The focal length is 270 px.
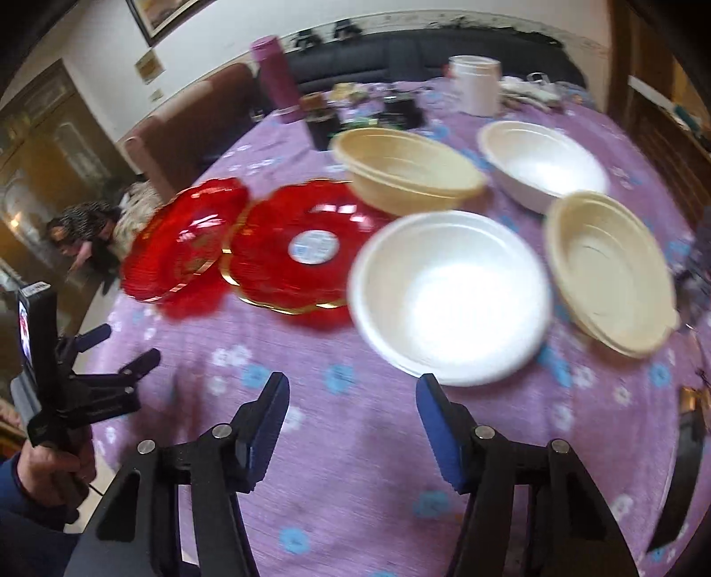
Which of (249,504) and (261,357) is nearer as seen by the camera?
(249,504)

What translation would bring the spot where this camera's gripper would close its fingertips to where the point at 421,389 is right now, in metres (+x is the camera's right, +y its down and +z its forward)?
(0.028, -0.002, -0.023)

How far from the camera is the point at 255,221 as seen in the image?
267 mm

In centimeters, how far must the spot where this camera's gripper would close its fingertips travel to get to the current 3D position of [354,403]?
7.0

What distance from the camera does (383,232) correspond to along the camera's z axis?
0.674 ft

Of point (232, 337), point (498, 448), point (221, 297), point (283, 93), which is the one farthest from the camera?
point (283, 93)

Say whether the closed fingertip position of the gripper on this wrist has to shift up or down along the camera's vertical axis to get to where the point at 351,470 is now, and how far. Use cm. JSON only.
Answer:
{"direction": "down", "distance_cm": 7.8}

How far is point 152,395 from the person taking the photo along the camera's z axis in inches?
9.03

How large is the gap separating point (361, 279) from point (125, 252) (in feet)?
8.440

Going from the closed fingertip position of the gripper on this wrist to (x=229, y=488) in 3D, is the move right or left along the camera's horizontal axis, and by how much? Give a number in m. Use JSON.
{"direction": "left", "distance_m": 0.033}

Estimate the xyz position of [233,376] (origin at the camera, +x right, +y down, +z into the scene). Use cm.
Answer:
(-10.5, 6.2, 22.2)

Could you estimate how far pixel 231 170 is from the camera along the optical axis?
0.424 metres

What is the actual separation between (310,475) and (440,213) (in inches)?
8.66

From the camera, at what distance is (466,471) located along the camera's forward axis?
62 mm

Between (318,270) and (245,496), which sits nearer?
(245,496)

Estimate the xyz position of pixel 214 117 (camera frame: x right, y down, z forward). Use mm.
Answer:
(-781, -1082, 1139)

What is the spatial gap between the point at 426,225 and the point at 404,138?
0.147 metres

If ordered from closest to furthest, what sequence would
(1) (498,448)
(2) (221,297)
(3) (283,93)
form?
(1) (498,448), (2) (221,297), (3) (283,93)

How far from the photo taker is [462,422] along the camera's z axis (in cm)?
7.8

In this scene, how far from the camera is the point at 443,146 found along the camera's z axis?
24.2 cm

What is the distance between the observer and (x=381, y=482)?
157mm

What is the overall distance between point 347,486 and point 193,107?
1671mm

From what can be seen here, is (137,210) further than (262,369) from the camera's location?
Yes

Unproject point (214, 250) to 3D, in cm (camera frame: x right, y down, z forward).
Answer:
(-17.2, -7.1, 30.9)

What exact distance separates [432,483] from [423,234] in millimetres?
183

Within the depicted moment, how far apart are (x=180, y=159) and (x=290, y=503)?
1.530 m

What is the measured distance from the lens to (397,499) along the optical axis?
5.83 inches
